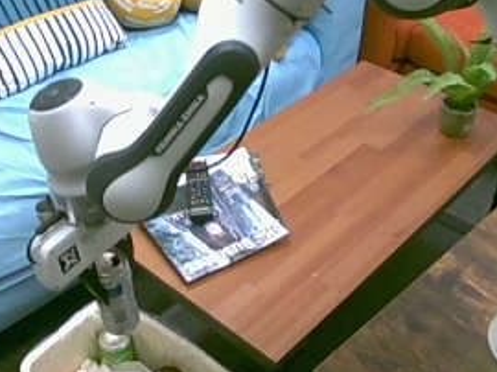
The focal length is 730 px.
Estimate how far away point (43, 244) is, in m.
0.92
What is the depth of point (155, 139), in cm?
78.0
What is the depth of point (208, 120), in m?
0.78
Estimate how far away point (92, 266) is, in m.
1.00
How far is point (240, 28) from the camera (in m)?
0.76
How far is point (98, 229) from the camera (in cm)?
98.2
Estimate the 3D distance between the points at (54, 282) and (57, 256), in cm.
3.6
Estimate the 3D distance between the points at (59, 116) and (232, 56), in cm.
23.4
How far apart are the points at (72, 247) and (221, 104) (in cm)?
32.4
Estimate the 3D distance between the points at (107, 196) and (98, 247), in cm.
20.7
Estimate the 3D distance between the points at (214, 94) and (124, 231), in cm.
33.8
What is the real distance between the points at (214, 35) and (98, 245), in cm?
37.8
